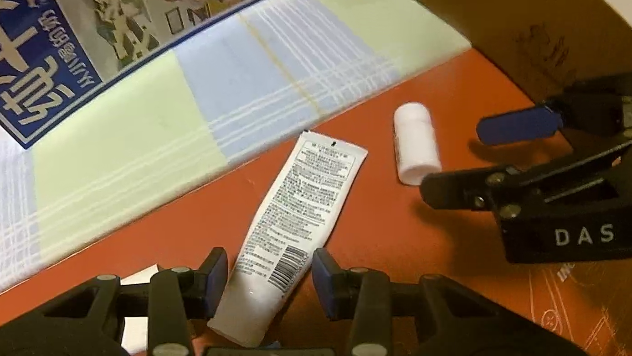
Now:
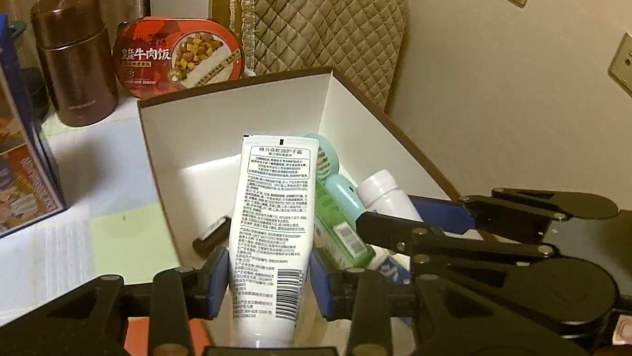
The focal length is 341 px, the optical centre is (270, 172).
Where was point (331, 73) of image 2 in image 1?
out of view
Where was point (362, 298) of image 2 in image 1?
on the gripper
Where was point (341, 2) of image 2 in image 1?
out of view
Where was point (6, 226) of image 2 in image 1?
[201, 15]
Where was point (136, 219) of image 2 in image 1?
out of view
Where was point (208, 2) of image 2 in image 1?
out of view
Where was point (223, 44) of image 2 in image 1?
out of view
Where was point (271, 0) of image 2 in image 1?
out of view
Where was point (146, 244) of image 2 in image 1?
[395, 6]
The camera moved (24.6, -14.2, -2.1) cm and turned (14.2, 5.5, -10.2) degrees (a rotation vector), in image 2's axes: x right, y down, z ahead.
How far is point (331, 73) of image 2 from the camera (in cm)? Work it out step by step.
In image 1: out of view, so can't triangulate
Estimated depth ≈ 41.5 cm
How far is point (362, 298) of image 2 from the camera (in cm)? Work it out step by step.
In image 1: it moves with the camera, so can't triangulate
Estimated depth ≈ 8.4 cm
